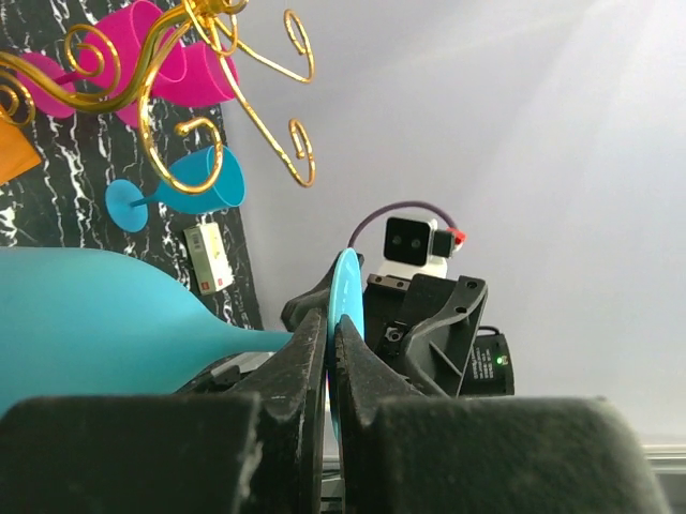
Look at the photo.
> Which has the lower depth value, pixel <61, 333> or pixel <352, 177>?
Pixel <61, 333>
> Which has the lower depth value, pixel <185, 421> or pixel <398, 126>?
Pixel <185, 421>
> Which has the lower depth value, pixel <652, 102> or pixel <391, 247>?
Pixel <391, 247>
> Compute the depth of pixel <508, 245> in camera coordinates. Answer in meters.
0.766 meters
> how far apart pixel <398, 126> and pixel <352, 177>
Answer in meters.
0.133 meters
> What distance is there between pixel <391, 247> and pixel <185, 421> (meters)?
0.349 meters
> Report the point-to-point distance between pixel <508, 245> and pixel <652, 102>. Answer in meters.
0.321 meters
